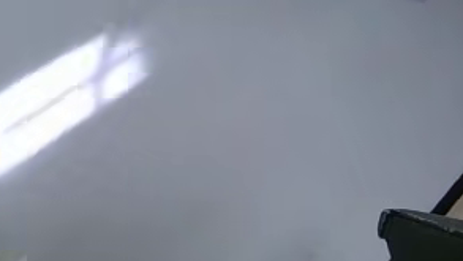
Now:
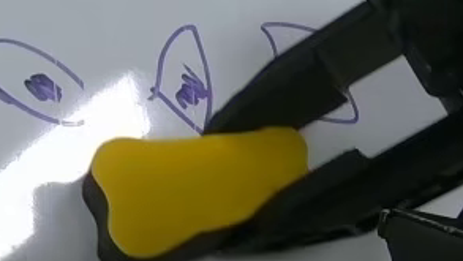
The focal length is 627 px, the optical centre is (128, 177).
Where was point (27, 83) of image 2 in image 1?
out of view
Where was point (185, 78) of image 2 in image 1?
out of view
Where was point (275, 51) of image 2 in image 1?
out of view
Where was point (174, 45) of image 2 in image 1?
out of view
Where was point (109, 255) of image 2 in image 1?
moved
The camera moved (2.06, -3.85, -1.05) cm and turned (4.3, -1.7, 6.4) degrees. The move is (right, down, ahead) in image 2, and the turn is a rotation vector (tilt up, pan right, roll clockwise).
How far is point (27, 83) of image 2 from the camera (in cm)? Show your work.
Same point in image 1: out of view, so can't triangulate
Depth ≈ 18.8 cm
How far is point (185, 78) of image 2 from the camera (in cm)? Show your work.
Same point in image 1: out of view, so can't triangulate
Depth ≈ 21.0 cm
